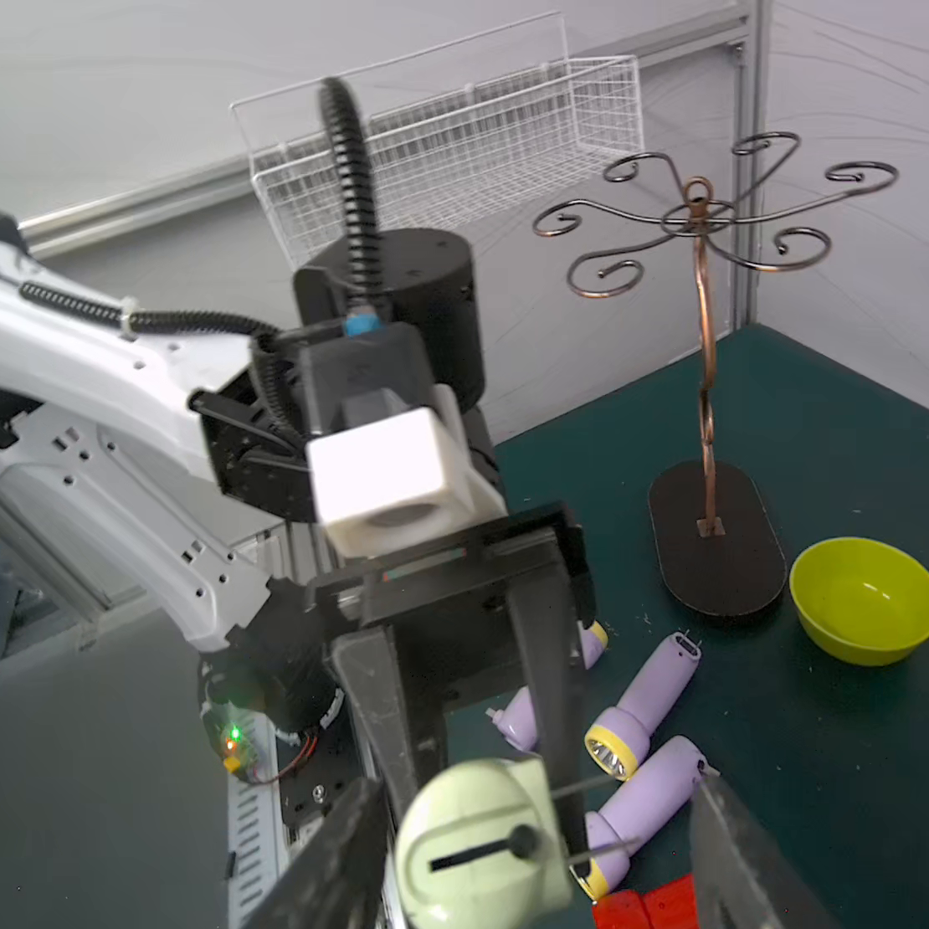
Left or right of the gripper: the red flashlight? Right.
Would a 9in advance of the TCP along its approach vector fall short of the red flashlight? Nope.
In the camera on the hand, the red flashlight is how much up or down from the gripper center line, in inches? Down by 11.8in.
